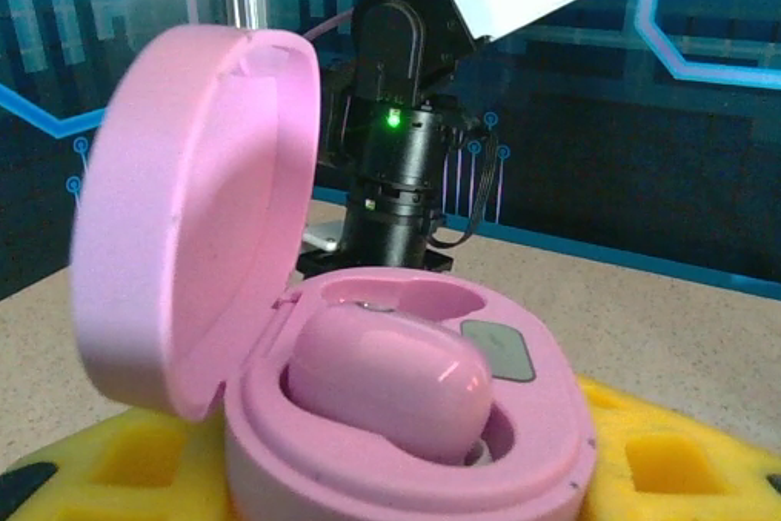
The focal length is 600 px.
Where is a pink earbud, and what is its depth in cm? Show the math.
Location: (388, 381)
Edges: (297, 336), (487, 416)
Apparent size = sqrt((487 - 297)^2 + (416 - 336)^2) = 206 px
Actual size ≈ 2.3 cm
Depth = focal length * actual size / apparent size = 600 * 2.3 / 206 = 6.7 cm
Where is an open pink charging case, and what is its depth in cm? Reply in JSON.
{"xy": [415, 451], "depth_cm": 6.3}
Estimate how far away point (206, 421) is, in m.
0.075
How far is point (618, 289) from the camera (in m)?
0.607
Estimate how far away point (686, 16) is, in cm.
58.7
